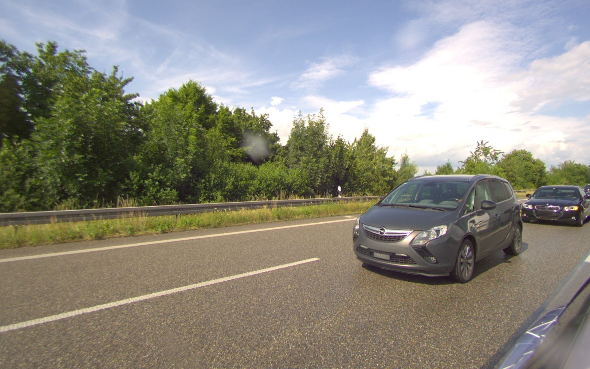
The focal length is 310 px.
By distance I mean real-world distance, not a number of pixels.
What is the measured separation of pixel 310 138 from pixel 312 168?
1.83 m

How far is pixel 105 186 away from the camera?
1186cm

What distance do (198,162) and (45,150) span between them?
5759mm

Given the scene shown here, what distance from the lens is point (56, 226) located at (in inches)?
307

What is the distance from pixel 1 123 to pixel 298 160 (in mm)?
14926

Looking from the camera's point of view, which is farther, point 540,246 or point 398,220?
point 540,246

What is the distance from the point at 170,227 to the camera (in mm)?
9662

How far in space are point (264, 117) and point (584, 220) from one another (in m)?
20.6

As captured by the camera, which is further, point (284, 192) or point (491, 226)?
point (284, 192)

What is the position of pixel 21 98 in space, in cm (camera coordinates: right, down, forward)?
(-1273, -377, 1444)

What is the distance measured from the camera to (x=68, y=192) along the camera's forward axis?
1078cm

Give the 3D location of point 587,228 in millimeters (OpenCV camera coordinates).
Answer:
(9648, 1484, 9945)

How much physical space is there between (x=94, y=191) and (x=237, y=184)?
6127mm

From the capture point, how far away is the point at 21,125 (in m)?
14.3

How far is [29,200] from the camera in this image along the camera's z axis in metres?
10.0

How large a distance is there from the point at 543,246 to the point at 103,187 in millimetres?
14091

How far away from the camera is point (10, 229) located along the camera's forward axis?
24.0ft

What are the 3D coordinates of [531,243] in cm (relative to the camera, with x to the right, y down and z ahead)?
(584, 146, 743)

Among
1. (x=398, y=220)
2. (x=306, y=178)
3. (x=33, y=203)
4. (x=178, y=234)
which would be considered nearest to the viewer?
(x=398, y=220)

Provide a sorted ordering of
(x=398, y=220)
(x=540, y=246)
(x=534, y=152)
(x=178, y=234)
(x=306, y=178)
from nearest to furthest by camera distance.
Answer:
1. (x=398, y=220)
2. (x=540, y=246)
3. (x=178, y=234)
4. (x=306, y=178)
5. (x=534, y=152)

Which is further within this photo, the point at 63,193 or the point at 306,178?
the point at 306,178

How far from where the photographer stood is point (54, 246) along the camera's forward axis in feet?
23.6

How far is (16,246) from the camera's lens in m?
7.06
